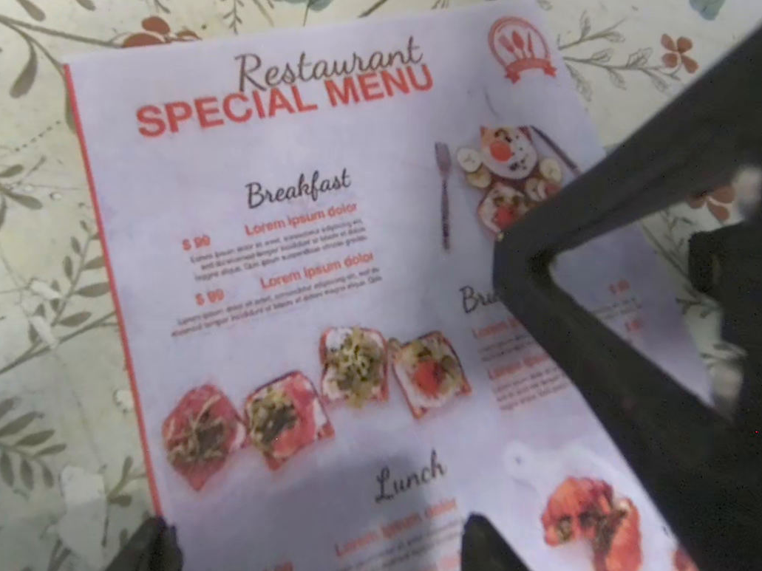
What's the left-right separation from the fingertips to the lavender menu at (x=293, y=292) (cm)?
left by 0.4

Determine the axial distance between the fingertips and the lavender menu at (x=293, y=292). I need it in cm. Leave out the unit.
4.0

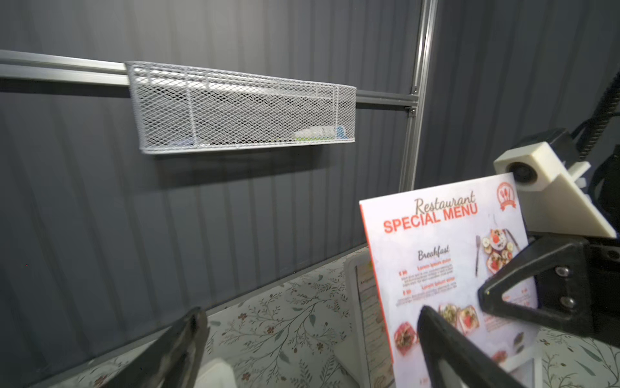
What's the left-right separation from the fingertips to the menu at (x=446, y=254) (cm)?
right by 9.9

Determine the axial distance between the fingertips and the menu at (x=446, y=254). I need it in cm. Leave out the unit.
6.0

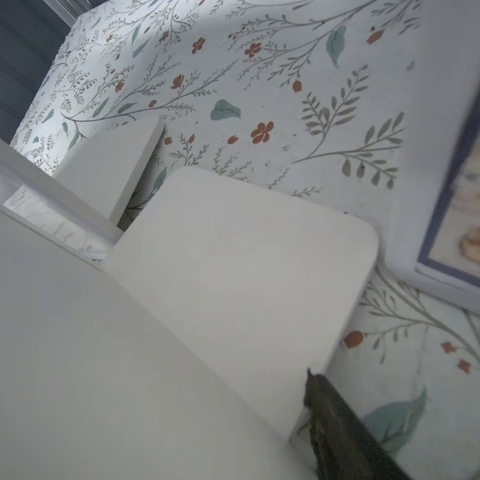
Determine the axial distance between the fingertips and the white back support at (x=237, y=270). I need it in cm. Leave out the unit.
7.2

